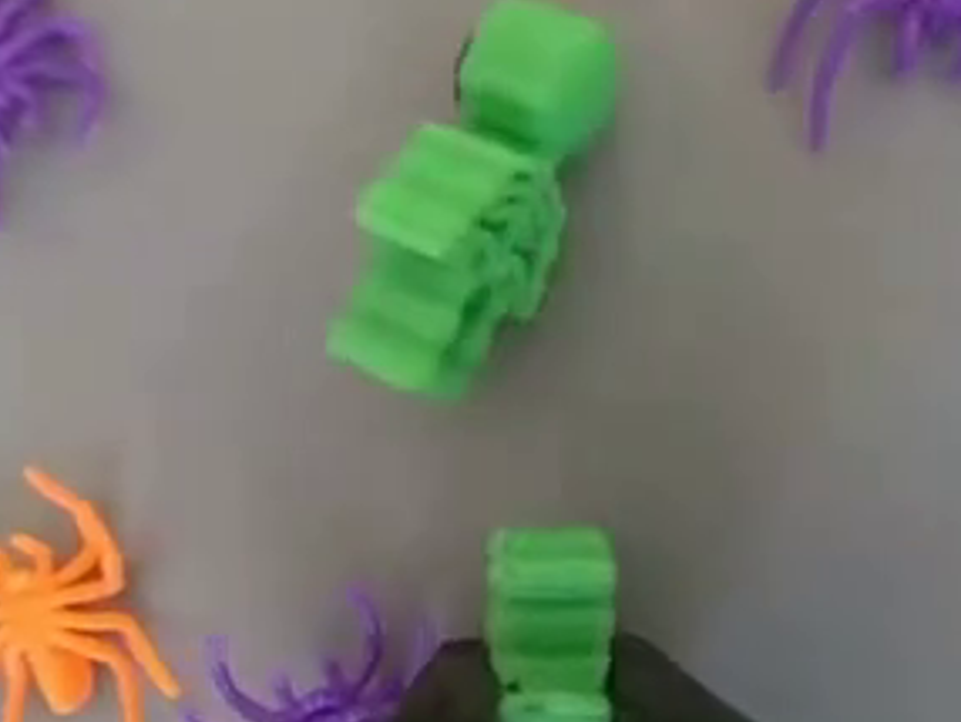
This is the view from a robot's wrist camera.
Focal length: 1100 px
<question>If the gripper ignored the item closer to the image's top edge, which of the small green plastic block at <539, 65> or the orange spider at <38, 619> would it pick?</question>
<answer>The orange spider.</answer>
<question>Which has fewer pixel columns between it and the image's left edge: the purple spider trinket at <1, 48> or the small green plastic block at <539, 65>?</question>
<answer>The purple spider trinket.</answer>
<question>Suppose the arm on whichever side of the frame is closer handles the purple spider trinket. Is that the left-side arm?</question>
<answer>Yes.</answer>
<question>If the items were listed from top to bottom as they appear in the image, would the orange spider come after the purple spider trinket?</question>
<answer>Yes.</answer>
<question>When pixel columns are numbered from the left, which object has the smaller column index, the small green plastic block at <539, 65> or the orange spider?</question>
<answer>The orange spider.</answer>
